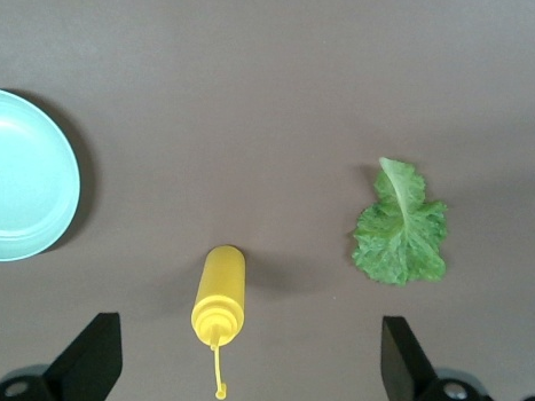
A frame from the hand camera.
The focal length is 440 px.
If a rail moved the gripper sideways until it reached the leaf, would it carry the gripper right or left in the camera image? Right.
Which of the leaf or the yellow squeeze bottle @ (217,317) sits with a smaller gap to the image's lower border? The yellow squeeze bottle.
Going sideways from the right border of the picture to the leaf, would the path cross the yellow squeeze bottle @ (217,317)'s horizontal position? No.
